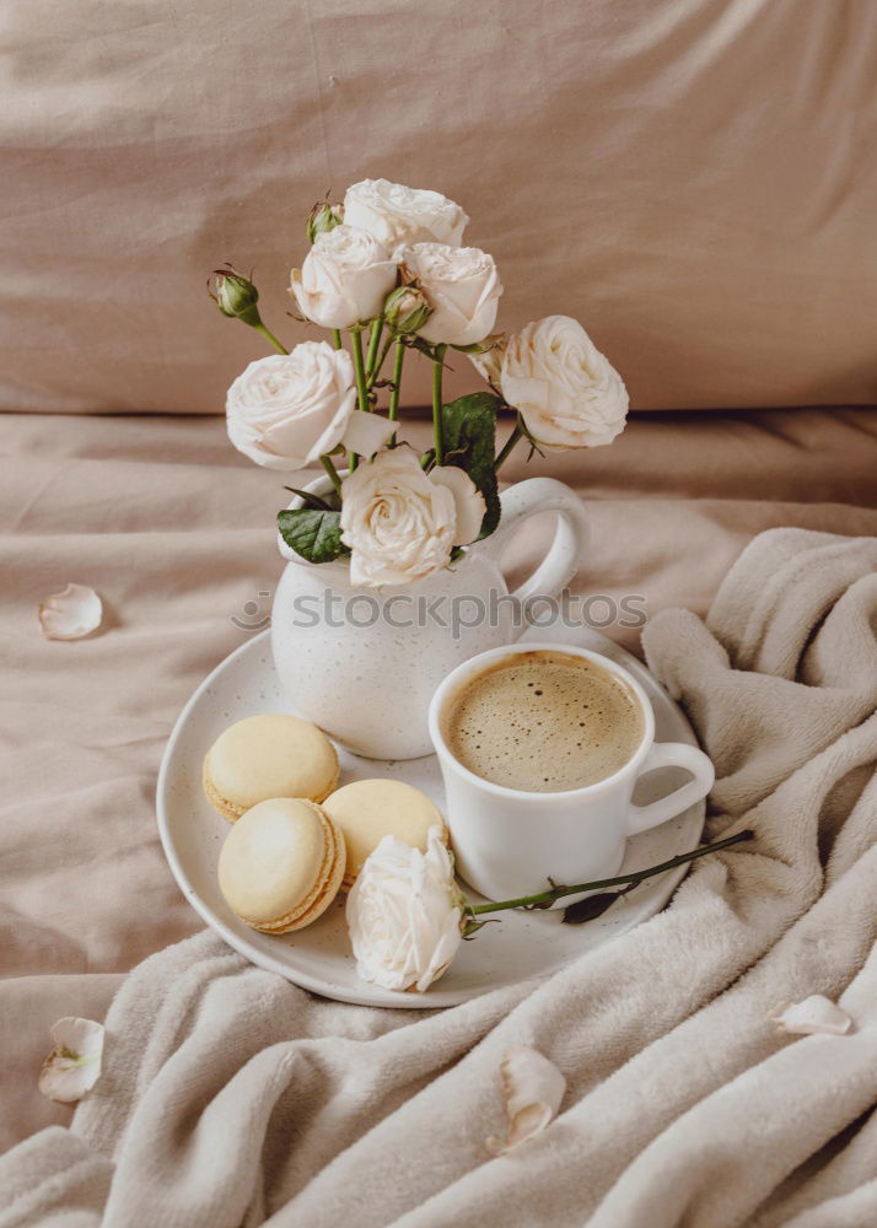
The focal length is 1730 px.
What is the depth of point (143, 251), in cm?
76.7
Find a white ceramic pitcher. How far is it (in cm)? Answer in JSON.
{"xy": [407, 628], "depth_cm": 63.8}
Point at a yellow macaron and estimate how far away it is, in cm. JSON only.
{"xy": [268, 764], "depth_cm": 64.9}
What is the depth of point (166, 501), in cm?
80.4
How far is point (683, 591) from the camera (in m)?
0.767
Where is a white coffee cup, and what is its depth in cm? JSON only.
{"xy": [564, 818], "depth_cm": 60.2}
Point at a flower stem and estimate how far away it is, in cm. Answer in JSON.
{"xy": [608, 881], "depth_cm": 61.9}
